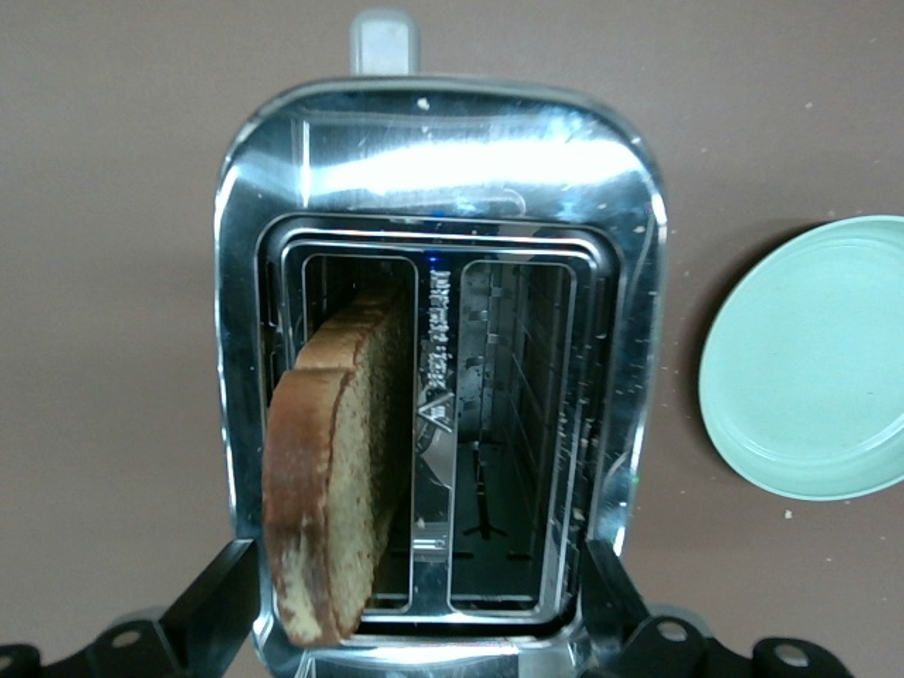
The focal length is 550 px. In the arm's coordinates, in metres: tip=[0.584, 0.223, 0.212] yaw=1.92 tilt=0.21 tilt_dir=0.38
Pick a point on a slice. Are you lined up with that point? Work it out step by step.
Slice: pixel (336, 448)
Where the gripper would land: (427, 486)
Gap right in the image ≈ -0.023 m
Gap up in the image ≈ 0.032 m
Image right, in the arm's axes = (cos(yaw), sin(yaw)) = (cos(1.92), sin(1.92)) = (-0.342, 0.940)
Image up, in the arm's axes = (-sin(yaw), cos(yaw)) = (-0.940, -0.342)
Move = gap right × image right + gap up × image up = -0.023 × (-0.342, 0.940) + 0.032 × (-0.940, -0.342) = (-0.022, -0.033) m
New position = tip + move = (0.584, 0.223) + (-0.022, -0.033) = (0.562, 0.190) m
Length of the move = √((-0.022)² + (-0.033)²) = 0.040 m
Lined up (within 0.02 m)? 0.040 ≥ 0.02, so no
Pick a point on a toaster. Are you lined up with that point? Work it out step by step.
Toaster: pixel (503, 201)
Where the gripper would land: (427, 486)
Gap right in the image ≈ 0.027 m
Gap up in the image ≈ 0.100 m
Image right, in the arm's axes = (cos(yaw), sin(yaw)) = (cos(1.92), sin(1.92)) = (-0.342, 0.940)
Image up, in the arm's axes = (-sin(yaw), cos(yaw)) = (-0.940, -0.342)
Move = gap right × image right + gap up × image up = 0.027 × (-0.342, 0.940) + 0.100 × (-0.940, -0.342) = (-0.103, -0.009) m
New position = tip + move = (0.584, 0.223) + (-0.103, -0.009) = (0.481, 0.214) m
Length of the move = √((-0.103)² + (-0.009)²) = 0.103 m
Lined up (within 0.02 m)? 0.103 ≥ 0.02, so no
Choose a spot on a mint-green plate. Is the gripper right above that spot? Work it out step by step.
Mint-green plate: pixel (801, 367)
Where the gripper would land: (427, 486)
Gap right in the image ≈ 0.252 m
Gap up in the image ≈ -0.024 m (measured parallel to the ground, though from here the point appears above the landing spot)
Image right, in the arm's axes = (cos(yaw), sin(yaw)) = (cos(1.92), sin(1.92)) = (-0.342, 0.940)
Image up, in the arm's axes = (-sin(yaw), cos(yaw)) = (-0.940, -0.342)
Move = gap right × image right + gap up × image up = 0.252 × (-0.342, 0.940) + (-0.024) × (-0.940, -0.342) = (-0.064, 0.245) m
New position = tip + move = (0.584, 0.223) + (-0.064, 0.245) = (0.520, 0.468) m
Length of the move = √((-0.064)² + 0.245²) = 0.253 m
Lined up (within 0.02 m)? 0.253 ≥ 0.02, so no
